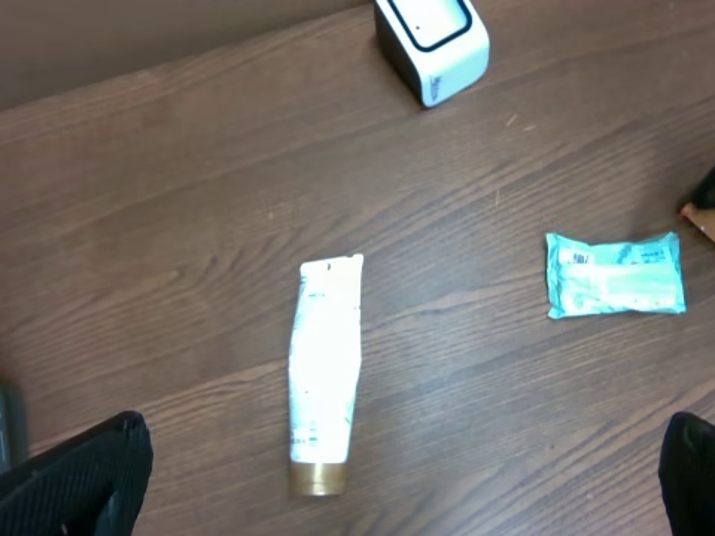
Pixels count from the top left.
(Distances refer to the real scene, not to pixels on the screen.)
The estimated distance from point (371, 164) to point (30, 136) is 15.5 in.
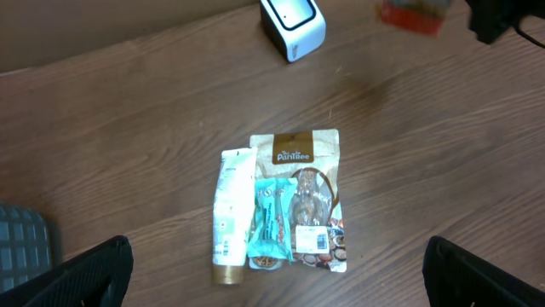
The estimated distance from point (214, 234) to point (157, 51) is 15.4 in.
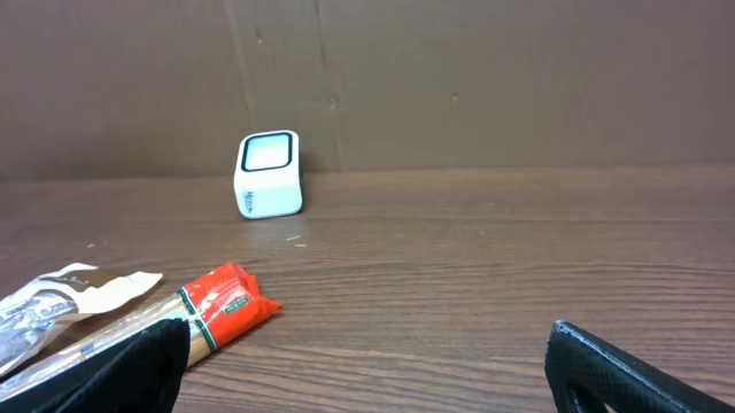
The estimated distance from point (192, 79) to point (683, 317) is 28.2 in.
